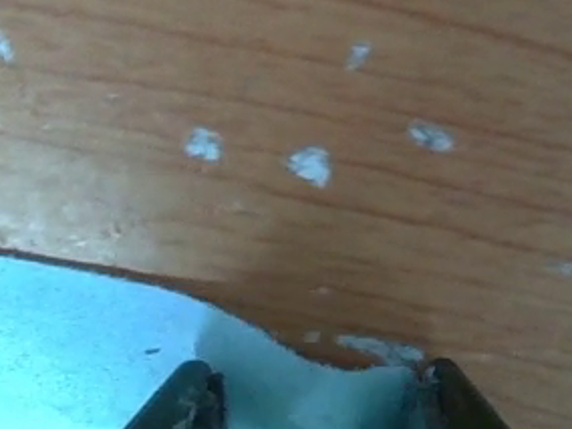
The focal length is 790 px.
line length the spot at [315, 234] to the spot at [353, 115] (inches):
0.6
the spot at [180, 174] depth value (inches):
3.5
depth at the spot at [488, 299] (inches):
3.7
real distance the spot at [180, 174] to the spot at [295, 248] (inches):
0.6
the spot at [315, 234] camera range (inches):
3.6
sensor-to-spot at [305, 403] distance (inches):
3.9
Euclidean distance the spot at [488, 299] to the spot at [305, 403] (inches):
1.0
